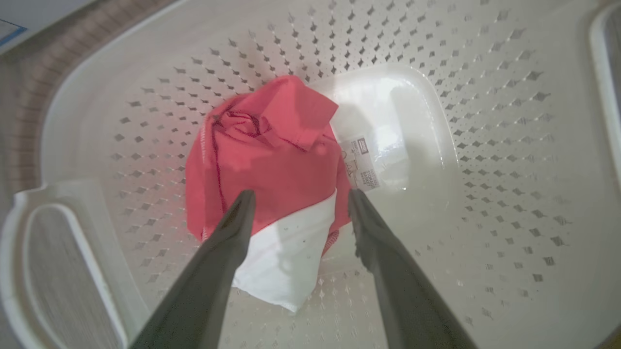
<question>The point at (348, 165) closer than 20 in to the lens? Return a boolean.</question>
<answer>true</answer>
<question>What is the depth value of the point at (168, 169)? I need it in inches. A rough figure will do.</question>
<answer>around 8 in</answer>
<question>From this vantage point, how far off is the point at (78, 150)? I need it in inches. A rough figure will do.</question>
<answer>around 5 in</answer>
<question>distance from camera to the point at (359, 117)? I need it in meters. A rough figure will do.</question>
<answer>around 0.24 m</answer>
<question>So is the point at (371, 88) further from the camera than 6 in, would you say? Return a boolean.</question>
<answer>true</answer>
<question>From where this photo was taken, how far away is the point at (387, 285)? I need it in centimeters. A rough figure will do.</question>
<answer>around 6 cm</answer>
